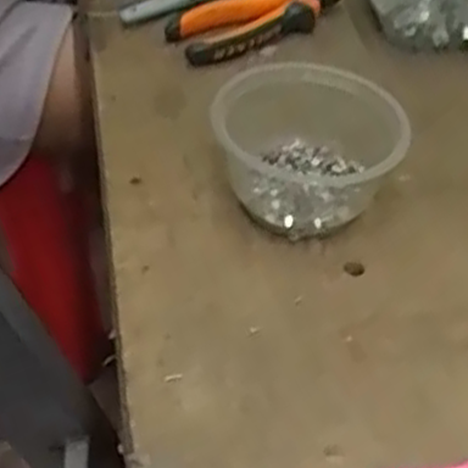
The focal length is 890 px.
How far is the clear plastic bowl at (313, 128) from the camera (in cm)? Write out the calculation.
Endpoints: (212, 132), (410, 132)
Physical size ≈ 12.1 cm
Size in the image = 410 - 212 = 198 px
Distance from the camera = focal length * physical size / size in the image = 890 * 12.1 / 198 = 54.4 cm
